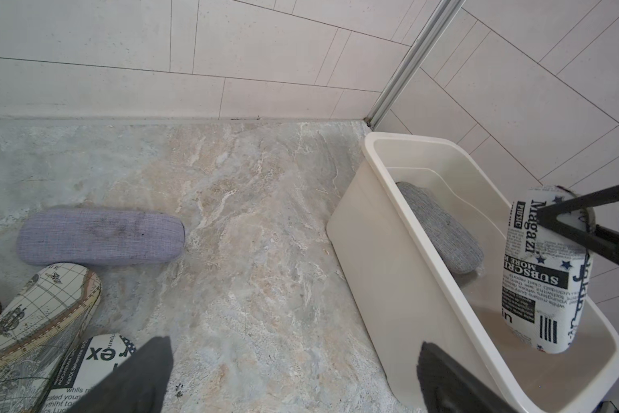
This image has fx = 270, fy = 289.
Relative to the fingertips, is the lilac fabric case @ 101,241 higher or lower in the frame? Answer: Higher
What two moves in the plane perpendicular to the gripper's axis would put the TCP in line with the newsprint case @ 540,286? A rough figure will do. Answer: 0.25 m right, 0.12 m down
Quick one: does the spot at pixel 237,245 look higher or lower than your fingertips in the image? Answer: Higher
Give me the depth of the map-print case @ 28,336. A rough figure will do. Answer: About 0.22 m
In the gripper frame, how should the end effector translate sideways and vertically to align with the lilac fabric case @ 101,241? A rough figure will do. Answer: 0.21 m left, 0.09 m down
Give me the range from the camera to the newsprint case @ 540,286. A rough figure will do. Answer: About 0.28 m
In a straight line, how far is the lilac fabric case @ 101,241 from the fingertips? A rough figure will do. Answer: About 0.29 m
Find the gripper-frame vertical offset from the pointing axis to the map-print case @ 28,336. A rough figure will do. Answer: 0.11 m down
